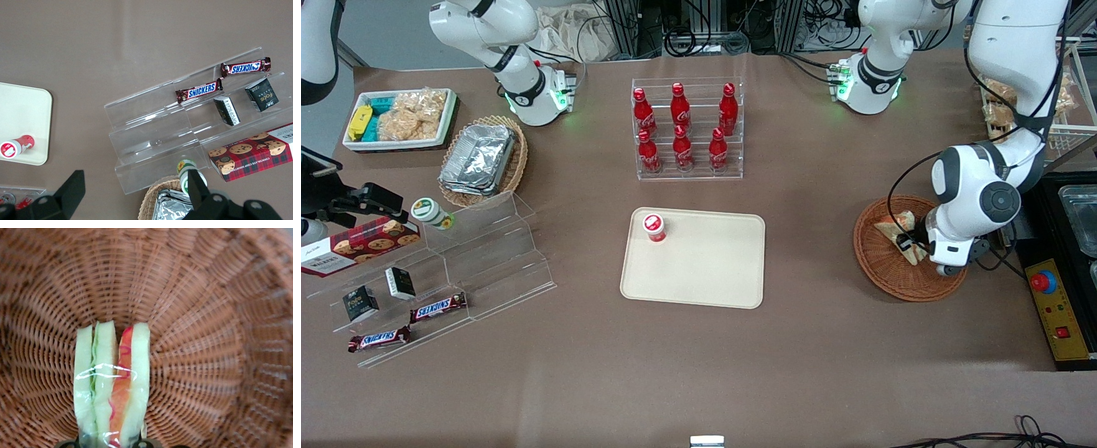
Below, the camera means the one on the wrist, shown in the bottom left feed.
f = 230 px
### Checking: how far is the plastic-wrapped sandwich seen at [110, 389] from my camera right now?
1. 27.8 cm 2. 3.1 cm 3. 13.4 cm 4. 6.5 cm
3

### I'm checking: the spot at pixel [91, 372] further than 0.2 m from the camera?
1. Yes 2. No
2

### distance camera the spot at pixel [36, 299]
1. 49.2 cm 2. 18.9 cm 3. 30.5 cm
2

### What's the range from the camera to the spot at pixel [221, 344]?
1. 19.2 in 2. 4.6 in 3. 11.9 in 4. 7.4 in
4

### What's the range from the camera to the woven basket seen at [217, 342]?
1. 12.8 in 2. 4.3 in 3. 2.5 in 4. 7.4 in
4

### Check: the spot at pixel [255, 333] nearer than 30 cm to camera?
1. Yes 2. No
1

